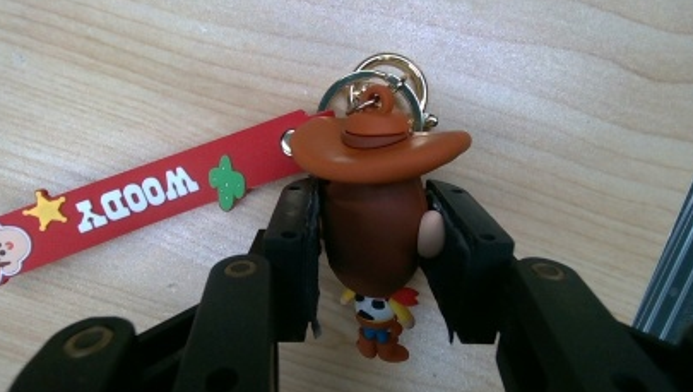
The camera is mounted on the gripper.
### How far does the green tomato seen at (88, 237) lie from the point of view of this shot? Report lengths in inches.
Not visible

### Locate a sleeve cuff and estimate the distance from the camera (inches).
Sleeve cuff not found

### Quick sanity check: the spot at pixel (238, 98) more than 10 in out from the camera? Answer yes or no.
No

